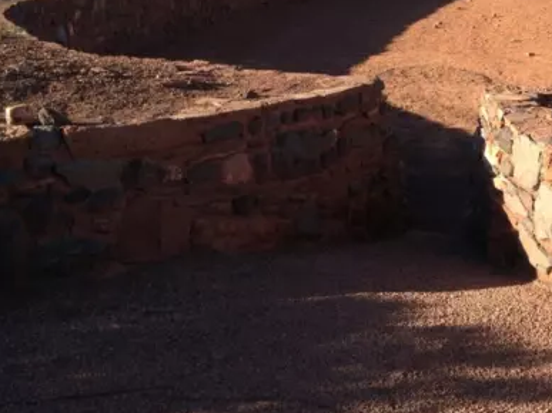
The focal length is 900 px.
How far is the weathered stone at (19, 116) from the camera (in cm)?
521.1
